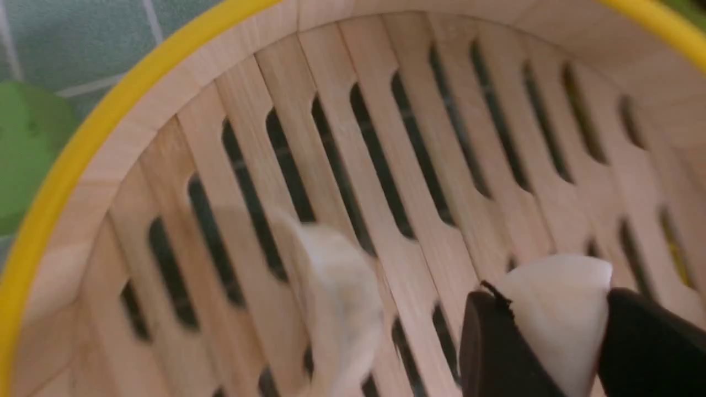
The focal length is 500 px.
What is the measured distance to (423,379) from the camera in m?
0.16

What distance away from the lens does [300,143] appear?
163 mm

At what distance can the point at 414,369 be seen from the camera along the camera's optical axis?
0.541ft

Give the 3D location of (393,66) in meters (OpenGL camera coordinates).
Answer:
(0.012, 0.046, -0.167)

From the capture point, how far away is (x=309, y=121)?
0.16m

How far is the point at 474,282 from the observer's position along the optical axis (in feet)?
0.55

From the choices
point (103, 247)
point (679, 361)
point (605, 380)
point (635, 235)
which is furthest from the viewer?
point (635, 235)

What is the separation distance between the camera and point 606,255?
0.573ft

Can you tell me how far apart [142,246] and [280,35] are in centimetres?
7.9

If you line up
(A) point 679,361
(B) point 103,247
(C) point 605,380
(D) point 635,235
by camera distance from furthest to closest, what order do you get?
1. (D) point 635,235
2. (B) point 103,247
3. (C) point 605,380
4. (A) point 679,361

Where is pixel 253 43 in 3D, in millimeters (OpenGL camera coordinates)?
(-32, 50, -154)

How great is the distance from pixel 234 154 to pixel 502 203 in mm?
91

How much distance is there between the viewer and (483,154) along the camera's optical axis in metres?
0.17

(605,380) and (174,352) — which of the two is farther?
(174,352)

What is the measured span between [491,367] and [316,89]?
11.0cm

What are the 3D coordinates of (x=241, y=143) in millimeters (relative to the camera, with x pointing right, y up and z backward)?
(-37, 20, -161)

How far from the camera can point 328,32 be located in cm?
16.4

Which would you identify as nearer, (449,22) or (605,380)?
(605,380)

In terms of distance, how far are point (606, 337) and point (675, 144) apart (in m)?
0.10

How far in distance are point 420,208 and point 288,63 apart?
0.06m

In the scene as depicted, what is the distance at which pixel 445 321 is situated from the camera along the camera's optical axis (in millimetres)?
166

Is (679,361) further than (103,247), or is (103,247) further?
(103,247)

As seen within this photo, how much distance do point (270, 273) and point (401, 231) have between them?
45mm
